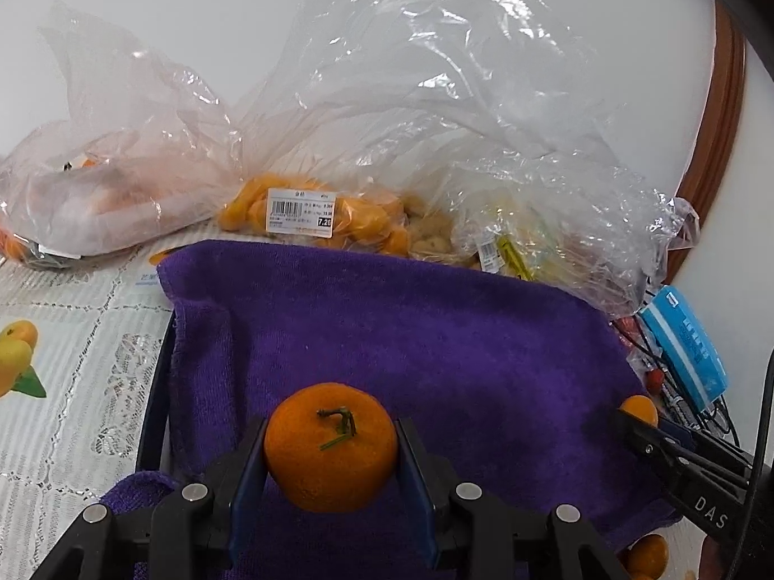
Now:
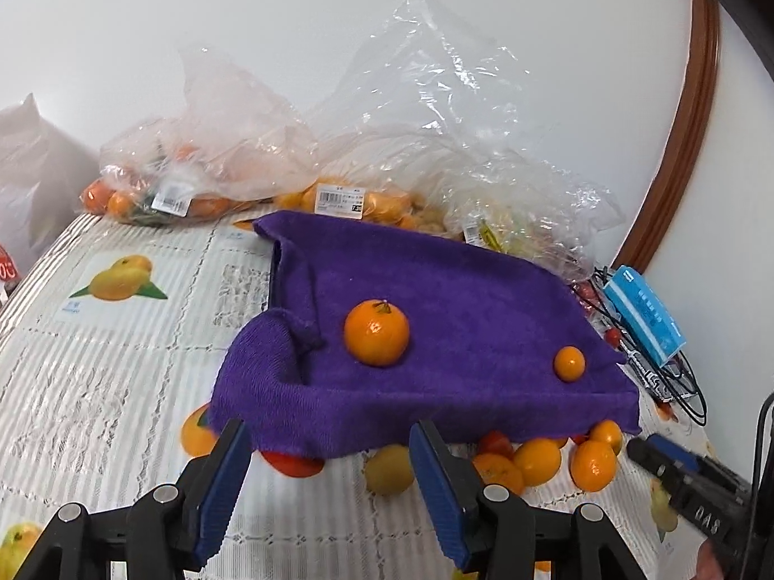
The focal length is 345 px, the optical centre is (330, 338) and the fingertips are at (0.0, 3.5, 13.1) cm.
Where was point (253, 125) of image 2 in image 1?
[149, 116]
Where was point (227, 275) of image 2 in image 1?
[122, 355]
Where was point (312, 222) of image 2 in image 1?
[249, 255]
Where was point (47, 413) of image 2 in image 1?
out of view
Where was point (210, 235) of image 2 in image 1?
[115, 282]
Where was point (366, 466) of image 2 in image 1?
out of view
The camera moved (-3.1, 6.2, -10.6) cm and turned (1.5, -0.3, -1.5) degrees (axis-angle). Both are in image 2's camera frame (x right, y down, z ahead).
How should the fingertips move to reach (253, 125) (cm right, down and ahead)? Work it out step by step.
Match in image 1: (149, 116)
Lens distortion: too large to triangulate
Estimated depth ≈ 24.1 cm
Right of the camera ≈ -6.4 cm
Down from the camera ≈ -17.7 cm
From the fingertips = (right, down, depth) - fingertips = (-6.4, -17.7, 24.1) - (0.0, 3.5, 13.1) = (-6.4, -21.2, 11.0) cm
Between the fingers? no
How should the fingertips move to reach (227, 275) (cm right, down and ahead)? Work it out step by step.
Match in image 1: (122, 355)
Lens distortion: too large to triangulate
Estimated depth ≈ 27.6 cm
Right of the camera ≈ -8.6 cm
Down from the camera ≈ -5.3 cm
From the fingertips = (right, down, depth) - fingertips = (-8.6, -5.3, 27.6) - (0.0, 3.5, 13.1) = (-8.6, -8.8, 14.5) cm
Between the fingers? no
